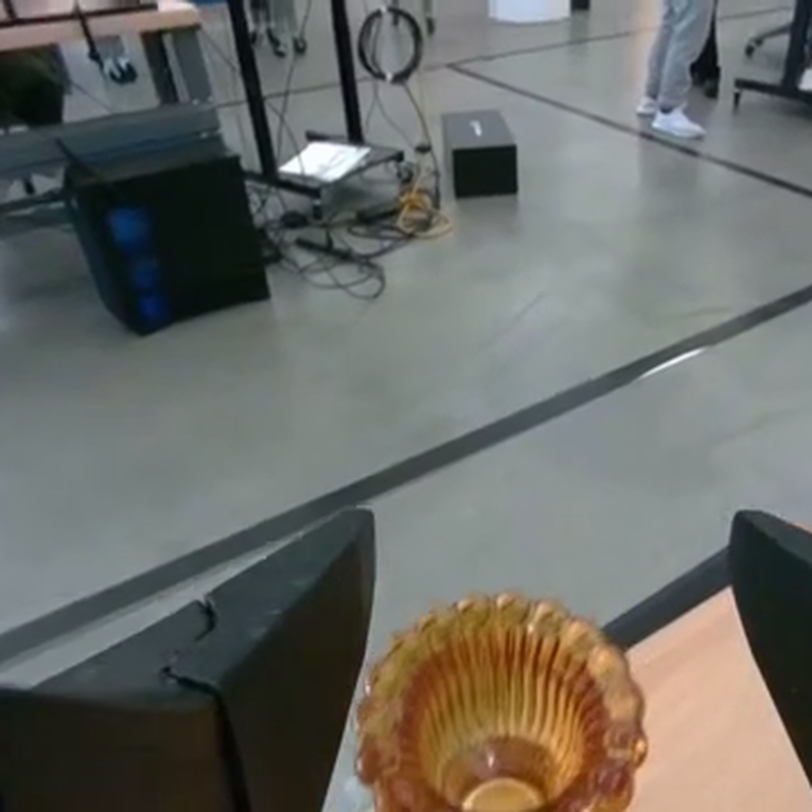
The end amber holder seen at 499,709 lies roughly 2.7 cm from the fingertips.
